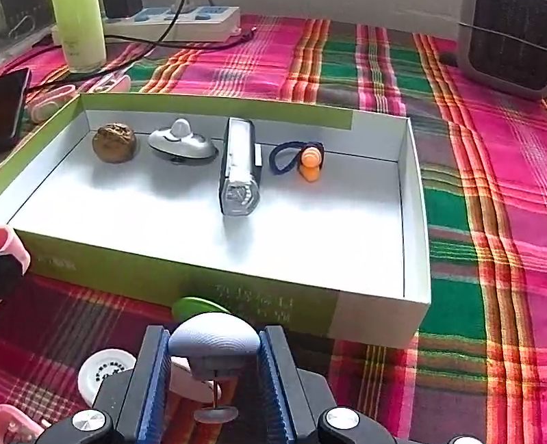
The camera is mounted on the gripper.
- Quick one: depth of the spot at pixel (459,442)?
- The spot at pixel (459,442) appears at a camera distance of 7 centimeters.
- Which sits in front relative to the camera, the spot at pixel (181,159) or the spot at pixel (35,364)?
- Checking the spot at pixel (181,159) against the spot at pixel (35,364), the one with less depth is the spot at pixel (35,364).
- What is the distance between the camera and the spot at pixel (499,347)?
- The distance from the camera to the spot at pixel (499,347) is 18 centimeters.
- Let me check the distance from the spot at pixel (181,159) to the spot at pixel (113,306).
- From the spot at pixel (181,159) to the spot at pixel (113,306) it is 12 centimeters.
